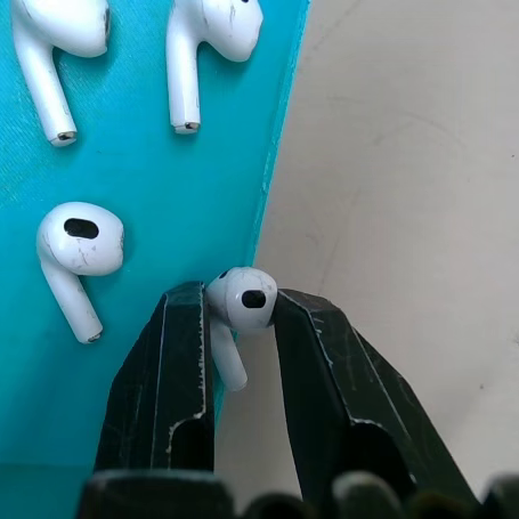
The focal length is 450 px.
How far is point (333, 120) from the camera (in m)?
0.111
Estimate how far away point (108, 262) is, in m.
0.099
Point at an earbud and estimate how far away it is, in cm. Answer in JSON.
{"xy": [79, 234], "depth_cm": 9.6}
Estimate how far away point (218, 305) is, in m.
0.096
